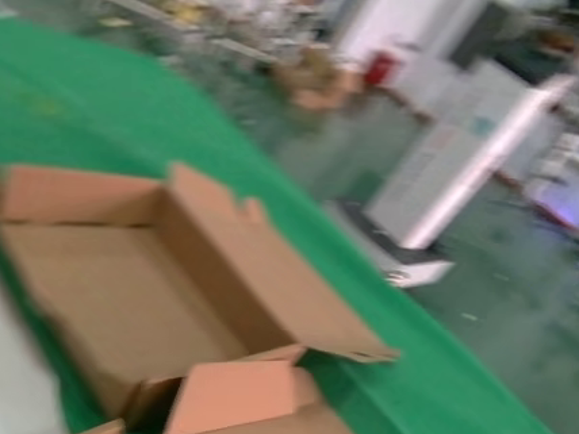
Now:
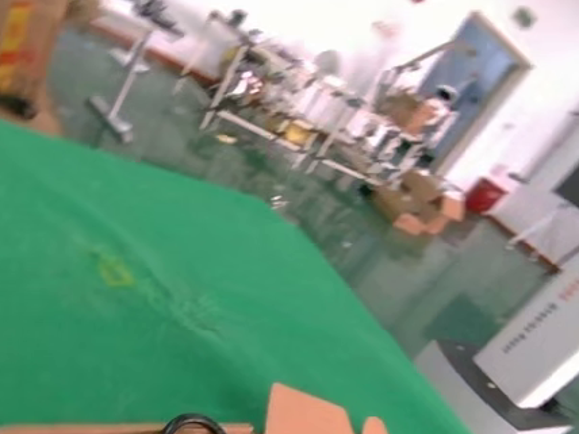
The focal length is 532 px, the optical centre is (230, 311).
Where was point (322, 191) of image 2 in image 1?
[222, 73]
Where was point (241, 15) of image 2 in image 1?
out of view
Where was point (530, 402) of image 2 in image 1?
[414, 241]
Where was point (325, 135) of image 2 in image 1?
[221, 12]
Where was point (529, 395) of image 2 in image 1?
[411, 234]
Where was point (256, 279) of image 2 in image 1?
[157, 115]
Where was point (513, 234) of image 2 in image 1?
[409, 104]
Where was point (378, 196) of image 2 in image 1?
[277, 73]
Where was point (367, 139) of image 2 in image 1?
[264, 15]
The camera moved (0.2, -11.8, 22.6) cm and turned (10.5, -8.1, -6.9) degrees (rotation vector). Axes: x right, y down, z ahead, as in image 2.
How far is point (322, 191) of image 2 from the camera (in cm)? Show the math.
Match in image 1: (222, 73)
Lens distortion: small
With the camera's turn undone = (222, 73) rotated by (-10.5, 8.1, 6.9) degrees = (317, 185)
Disparity in y = 185 - 191 = -6 px, too small to triangulate
Estimated depth ≈ 450.3 cm
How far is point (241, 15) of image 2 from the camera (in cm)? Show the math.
Match in image 1: out of view, so can't triangulate
Estimated depth ≈ 445.0 cm
